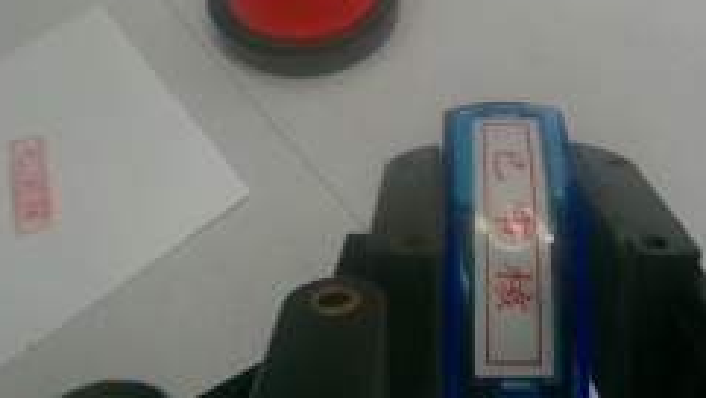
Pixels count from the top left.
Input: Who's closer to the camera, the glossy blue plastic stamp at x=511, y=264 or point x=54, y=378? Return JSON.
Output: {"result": "glossy blue plastic stamp at x=511, y=264"}
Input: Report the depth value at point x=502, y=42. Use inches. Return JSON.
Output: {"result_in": 8.8}
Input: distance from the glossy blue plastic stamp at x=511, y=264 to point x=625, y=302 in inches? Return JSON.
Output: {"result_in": 0.7}
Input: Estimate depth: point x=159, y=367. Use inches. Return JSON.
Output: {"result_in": 7.4}
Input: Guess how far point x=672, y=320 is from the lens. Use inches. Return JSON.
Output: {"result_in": 2.8}
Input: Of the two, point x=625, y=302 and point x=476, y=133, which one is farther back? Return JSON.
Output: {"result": "point x=476, y=133"}
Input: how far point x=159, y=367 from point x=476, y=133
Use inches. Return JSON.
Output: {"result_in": 5.1}
